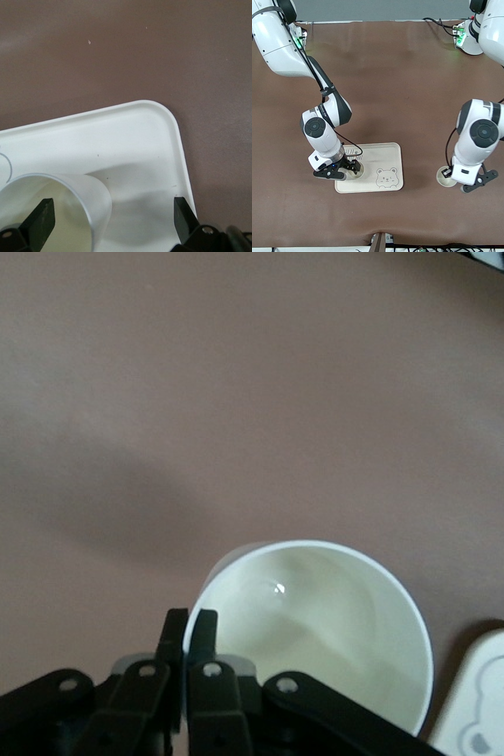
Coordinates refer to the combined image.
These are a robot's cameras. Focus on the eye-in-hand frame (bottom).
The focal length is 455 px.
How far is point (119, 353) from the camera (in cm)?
33.0
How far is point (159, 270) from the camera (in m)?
0.330
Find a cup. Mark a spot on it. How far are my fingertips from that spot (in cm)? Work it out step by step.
Where the fingertips would meet: at (190, 651), depth ≈ 16.4 cm
Cup: at (332, 628), depth ≈ 18.8 cm
Forward = object depth - fingertip depth = 18.8 - 16.4 = 2.4 cm
Right of the fingertips ≈ 5.8 cm
Down from the fingertips ≈ -0.1 cm
Distance = sqrt(forward^2 + right^2 + down^2) = sqrt(2.4^2 + 5.8^2 + (-0.1)^2) = 6.3 cm
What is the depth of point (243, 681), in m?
0.123
